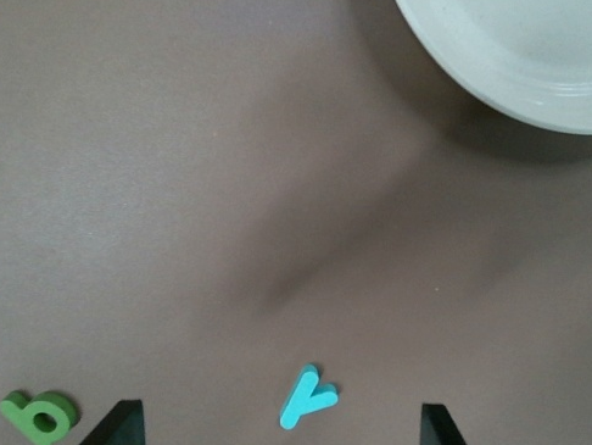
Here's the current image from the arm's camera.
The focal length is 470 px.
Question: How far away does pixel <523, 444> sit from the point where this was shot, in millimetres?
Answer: 251

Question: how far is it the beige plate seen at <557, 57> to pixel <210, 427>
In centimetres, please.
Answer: 24.4

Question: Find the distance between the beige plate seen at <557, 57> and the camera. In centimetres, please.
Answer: 20.3

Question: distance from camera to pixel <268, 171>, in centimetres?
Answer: 21.8

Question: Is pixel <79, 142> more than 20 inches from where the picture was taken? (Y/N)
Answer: N

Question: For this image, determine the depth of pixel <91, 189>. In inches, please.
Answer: 8.6

